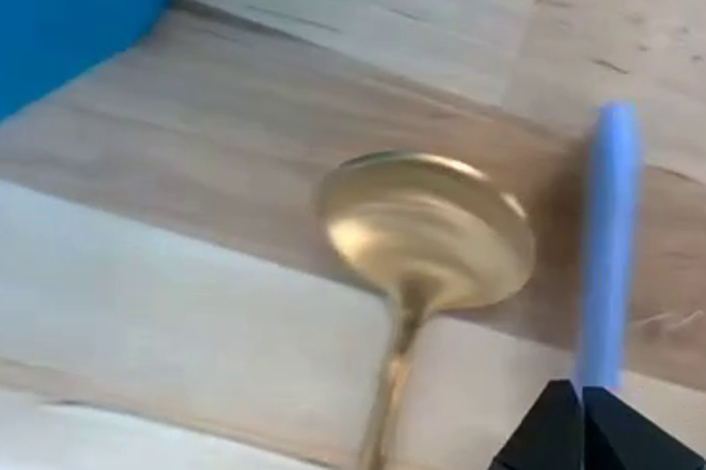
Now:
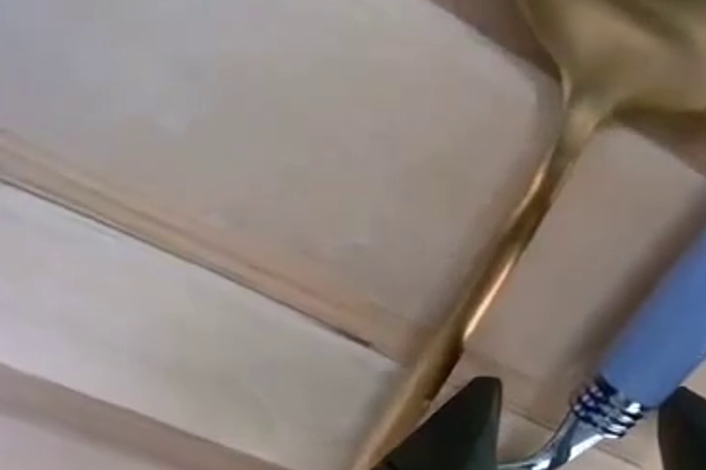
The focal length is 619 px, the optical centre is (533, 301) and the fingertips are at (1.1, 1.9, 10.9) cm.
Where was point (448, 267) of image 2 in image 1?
[362, 413]
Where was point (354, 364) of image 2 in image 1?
out of view
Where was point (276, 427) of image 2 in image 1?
out of view
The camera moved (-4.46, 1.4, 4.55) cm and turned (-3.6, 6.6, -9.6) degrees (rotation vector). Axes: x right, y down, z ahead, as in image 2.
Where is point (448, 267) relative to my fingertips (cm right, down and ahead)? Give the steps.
In image 1: (362, 413)
Lens distortion: small
Without the rotation = (362, 413) rotated by (3.6, -6.6, 9.6) degrees = (271, 340)
Parallax in x = 271 − 448 = -177 px
Pixels from centre = 271 − 533 = -262 px
Depth = (focal length × move right − pixels from centre × move ahead) / parallax = (619 × (-4.46) − (-262) × 4.55) / (-177) = (-2760.74 − (-1192.1)) / (-177) = -1568.64 / (-177) = 8.9 cm
Right of the camera = (x − centre x) × depth / focal length = (448 − 533) × 8.9 / 619 = -1.2 cm
Down from the camera = (y − centre y) × depth / focal length = (267 − 301) × 8.9 / 619 = -0.5 cm
Offset = (right, down, depth) − fingertips = (-1.2, -0.5, 8.9) − (1.1, 1.9, 10.9) = (-2.3, -2.4, -2.0) cm
Between the fingers? no
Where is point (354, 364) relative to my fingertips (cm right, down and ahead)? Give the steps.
In image 1: out of view, so can't triangulate
Estimated depth ≈ 10.1 cm
Right of the camera = (x − centre x) × depth / focal length = (354 − 533) × 10.1 / 619 = -2.9 cm
Down from the camera = (y − centre y) × depth / focal length = (364 − 301) × 10.1 / 619 = 1.0 cm
Offset = (right, down, depth) − fingertips = (-2.9, 1.0, 10.1) − (1.1, 1.9, 10.9) = (-4.0, -0.9, -0.8) cm
Between the fingers? maybe
